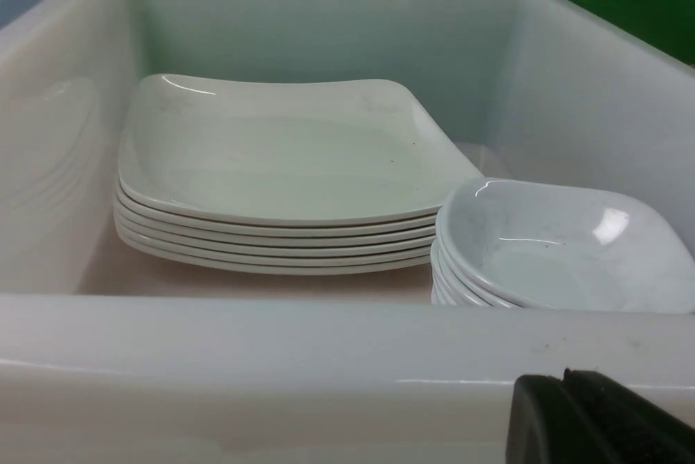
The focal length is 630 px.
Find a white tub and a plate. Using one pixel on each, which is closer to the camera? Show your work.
White tub: pixel (388, 395), depth ≈ 13.2 cm
Plate: pixel (326, 154), depth ≈ 47.1 cm
Depths: 13.2 < 47.1
Answer: white tub
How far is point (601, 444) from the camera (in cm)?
9.3
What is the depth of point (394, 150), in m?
0.474
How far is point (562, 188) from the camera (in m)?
0.354
